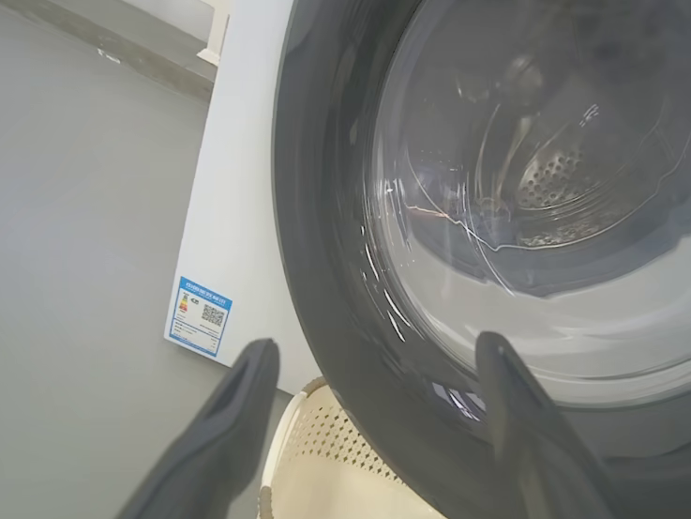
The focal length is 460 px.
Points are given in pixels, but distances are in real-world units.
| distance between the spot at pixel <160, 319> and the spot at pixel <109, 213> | 232 millimetres |
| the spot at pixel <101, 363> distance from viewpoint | 572 millimetres |
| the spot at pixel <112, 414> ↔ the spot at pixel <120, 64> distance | 960 millimetres |
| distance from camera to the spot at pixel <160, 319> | 665 millimetres |
